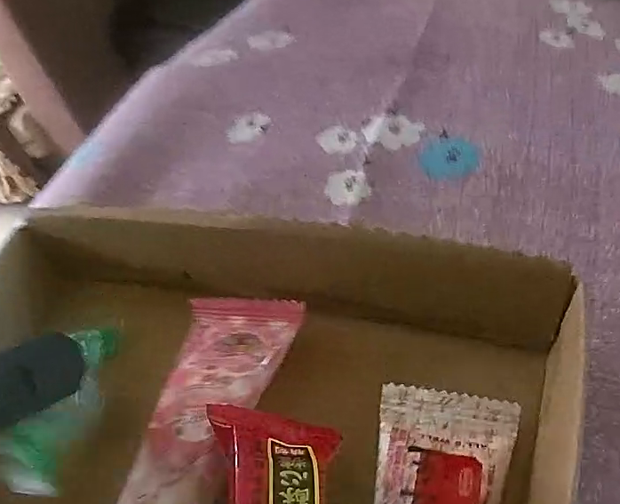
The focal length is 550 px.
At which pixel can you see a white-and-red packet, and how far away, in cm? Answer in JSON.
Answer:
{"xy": [442, 484], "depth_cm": 12.2}

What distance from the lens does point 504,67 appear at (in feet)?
0.81

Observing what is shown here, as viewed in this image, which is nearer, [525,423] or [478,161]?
[525,423]

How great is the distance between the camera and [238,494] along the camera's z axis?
104 millimetres

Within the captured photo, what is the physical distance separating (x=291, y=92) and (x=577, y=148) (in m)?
0.13

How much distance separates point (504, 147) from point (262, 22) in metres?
0.18

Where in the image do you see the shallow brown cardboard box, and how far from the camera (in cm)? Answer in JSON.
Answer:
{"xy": [567, 341], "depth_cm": 12.5}

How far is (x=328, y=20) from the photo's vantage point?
30.8 cm

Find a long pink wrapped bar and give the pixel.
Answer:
(202, 430)

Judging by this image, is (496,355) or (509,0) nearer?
(496,355)

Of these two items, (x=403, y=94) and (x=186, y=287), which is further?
(x=403, y=94)

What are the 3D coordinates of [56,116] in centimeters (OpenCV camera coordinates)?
(-57.8, -34.7, 117.4)

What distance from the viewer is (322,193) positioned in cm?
21.1

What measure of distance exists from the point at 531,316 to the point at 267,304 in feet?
0.25

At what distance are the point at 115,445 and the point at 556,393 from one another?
0.13 meters

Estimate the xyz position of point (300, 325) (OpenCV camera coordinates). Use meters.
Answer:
(-0.003, 0.023, 0.169)

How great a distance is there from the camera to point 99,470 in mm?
154

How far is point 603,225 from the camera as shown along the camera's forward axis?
0.17 metres

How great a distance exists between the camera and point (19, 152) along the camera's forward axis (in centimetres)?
132.8

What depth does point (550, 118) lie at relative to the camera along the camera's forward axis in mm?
216
